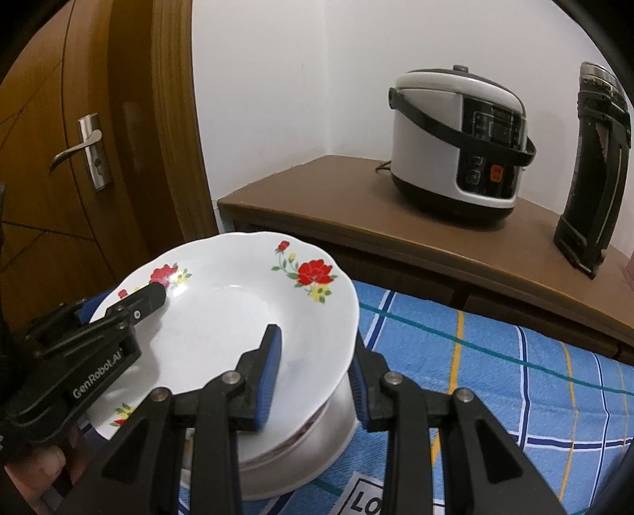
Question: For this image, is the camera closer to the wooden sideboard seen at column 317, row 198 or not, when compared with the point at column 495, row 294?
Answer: nope

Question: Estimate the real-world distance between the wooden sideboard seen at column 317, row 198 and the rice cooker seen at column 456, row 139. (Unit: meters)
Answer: 0.210

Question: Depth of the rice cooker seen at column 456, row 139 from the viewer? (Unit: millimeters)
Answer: 201

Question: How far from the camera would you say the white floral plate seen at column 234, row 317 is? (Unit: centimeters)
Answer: 15.5

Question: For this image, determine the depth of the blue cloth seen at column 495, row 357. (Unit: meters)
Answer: 0.163

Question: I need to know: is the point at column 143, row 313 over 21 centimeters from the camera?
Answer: nope

